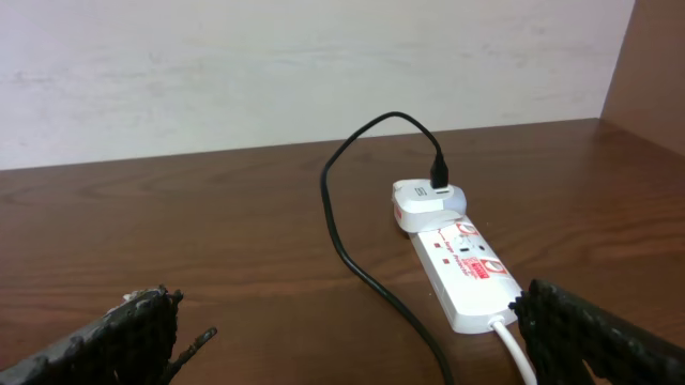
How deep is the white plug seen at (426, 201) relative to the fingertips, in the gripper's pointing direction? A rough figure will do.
24 cm
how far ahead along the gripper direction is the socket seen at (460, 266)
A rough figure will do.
18 cm
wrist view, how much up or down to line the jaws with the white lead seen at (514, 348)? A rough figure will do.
down: 14 cm
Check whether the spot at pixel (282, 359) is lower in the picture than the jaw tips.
yes
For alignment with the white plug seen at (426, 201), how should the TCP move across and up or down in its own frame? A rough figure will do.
right: 8 cm / down: 8 cm
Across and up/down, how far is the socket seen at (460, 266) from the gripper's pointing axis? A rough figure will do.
right: 11 cm / down: 12 cm
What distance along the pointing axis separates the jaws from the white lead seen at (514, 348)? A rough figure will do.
11 cm
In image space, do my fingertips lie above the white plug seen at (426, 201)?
no
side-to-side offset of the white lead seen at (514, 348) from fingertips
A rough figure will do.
right: 13 cm
